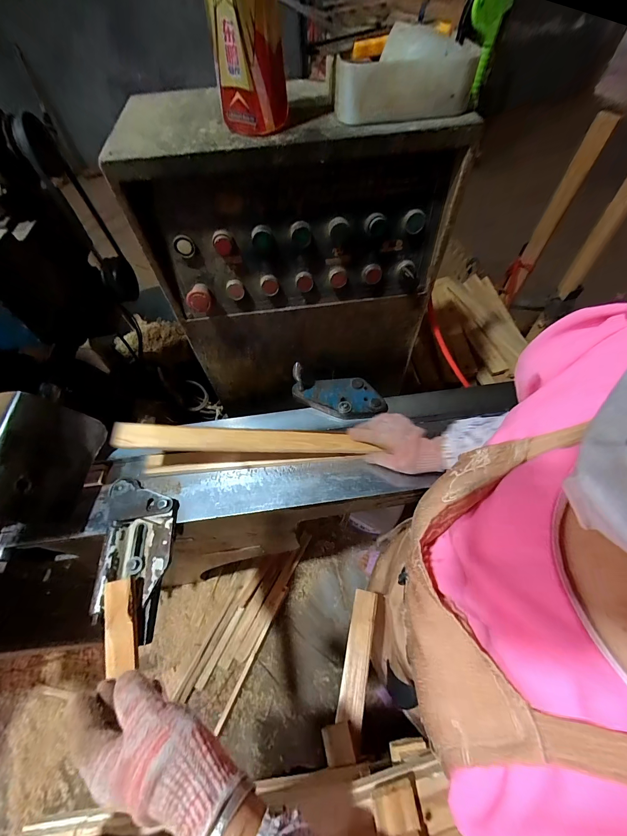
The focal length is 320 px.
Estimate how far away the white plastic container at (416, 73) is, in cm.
38.2
